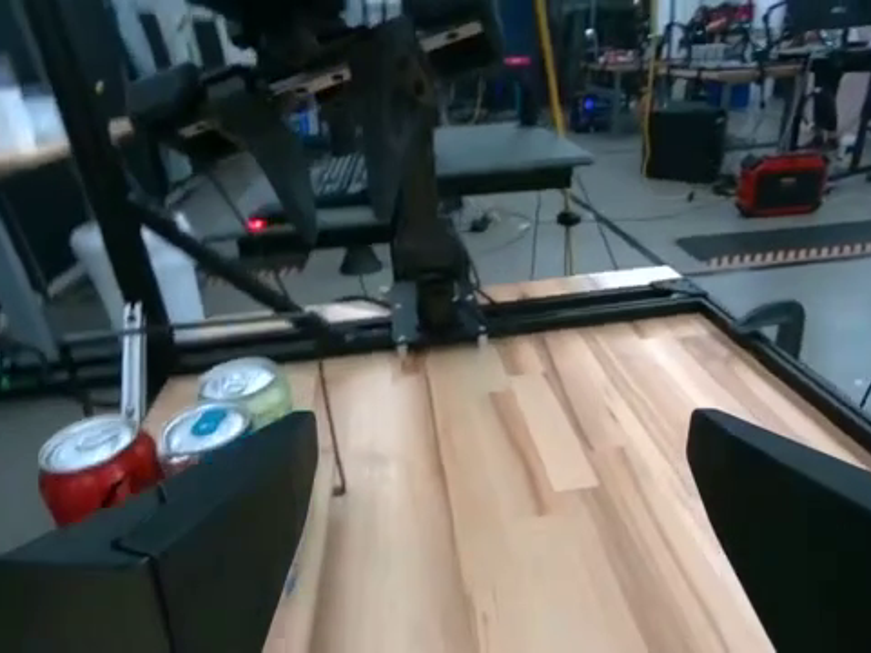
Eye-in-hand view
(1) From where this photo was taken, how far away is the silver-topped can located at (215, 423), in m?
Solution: 0.338 m
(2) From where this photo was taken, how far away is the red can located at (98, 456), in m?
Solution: 0.341 m
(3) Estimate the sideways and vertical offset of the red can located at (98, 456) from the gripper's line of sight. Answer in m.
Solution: left by 0.218 m and down by 0.133 m
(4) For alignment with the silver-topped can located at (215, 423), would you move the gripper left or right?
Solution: left
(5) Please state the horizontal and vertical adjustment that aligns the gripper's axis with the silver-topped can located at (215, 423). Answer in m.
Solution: left by 0.149 m and down by 0.113 m
